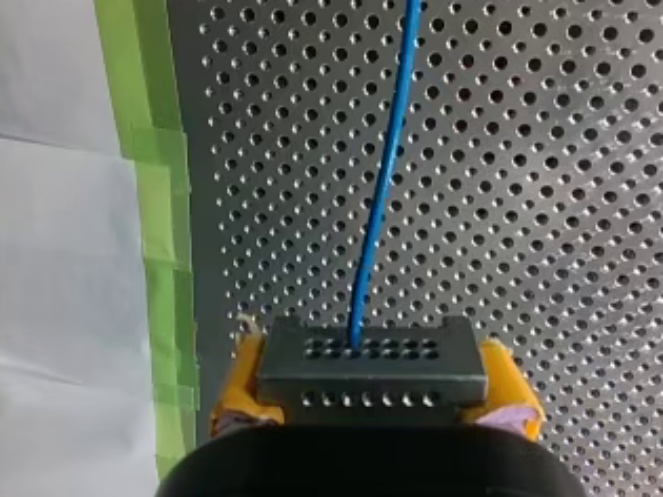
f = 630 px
front-most of pixel 491,78, pixel 43,102: pixel 491,78
distance between pixel 491,78 and pixel 584,312 (cm): 18
estimated 3D distance, pixel 70,81 to pixel 586,114 (cm): 35
range to pixel 584,312 (cm): 45
pixel 586,114 z-depth (cm): 39
pixel 266,68 depth estimate (cm): 42
range to pixel 586,295 (cm): 44
pixel 70,81 z distance from camera (cm): 46
